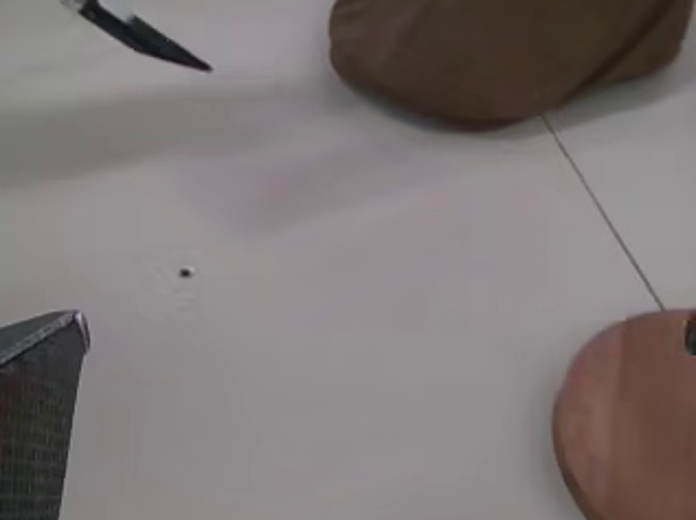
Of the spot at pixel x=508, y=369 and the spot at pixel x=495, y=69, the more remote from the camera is the spot at pixel x=495, y=69.
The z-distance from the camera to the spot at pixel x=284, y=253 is 44 centimeters.
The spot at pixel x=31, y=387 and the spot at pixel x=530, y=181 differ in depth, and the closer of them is the spot at pixel x=31, y=387.
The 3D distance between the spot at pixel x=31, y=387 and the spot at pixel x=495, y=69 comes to 46 centimeters.
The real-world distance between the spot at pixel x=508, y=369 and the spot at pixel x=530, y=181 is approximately 14 centimeters.
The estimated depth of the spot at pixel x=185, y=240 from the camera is 44 centimeters.
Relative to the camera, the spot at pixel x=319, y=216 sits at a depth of 46 centimeters.
